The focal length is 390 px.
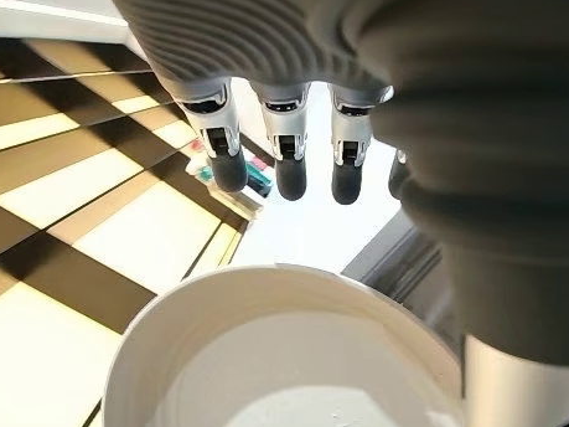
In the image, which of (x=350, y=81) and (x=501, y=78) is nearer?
(x=501, y=78)

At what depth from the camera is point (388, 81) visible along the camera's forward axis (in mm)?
65

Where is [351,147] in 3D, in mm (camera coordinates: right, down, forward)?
(29, -28, 169)

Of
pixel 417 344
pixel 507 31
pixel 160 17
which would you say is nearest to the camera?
pixel 507 31

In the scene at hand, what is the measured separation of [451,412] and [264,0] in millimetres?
152

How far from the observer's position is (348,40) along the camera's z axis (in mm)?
66

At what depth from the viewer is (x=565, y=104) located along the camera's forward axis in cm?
4.8

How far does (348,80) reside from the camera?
98 mm

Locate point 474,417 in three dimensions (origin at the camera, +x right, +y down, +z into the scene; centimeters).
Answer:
(3.6, 3.9, 6.8)

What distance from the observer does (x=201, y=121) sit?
0.15 metres

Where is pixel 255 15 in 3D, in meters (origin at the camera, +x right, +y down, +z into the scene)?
(-0.005, -0.035, 0.076)

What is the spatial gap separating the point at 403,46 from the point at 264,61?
0.131 feet

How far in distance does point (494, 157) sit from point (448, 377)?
12.1cm

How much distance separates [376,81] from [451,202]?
0.196 feet

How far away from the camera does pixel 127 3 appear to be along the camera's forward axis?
8.3cm

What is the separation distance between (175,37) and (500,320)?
8.2cm

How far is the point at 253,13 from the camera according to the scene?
0.247 feet

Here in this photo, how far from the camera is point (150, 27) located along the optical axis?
0.09 metres

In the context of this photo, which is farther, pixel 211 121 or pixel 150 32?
pixel 211 121

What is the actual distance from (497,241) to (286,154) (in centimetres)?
14.0

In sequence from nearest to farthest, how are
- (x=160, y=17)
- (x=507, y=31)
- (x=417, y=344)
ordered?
(x=507, y=31)
(x=160, y=17)
(x=417, y=344)

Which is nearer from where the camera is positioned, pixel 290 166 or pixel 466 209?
pixel 466 209

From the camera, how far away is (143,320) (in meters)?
0.17
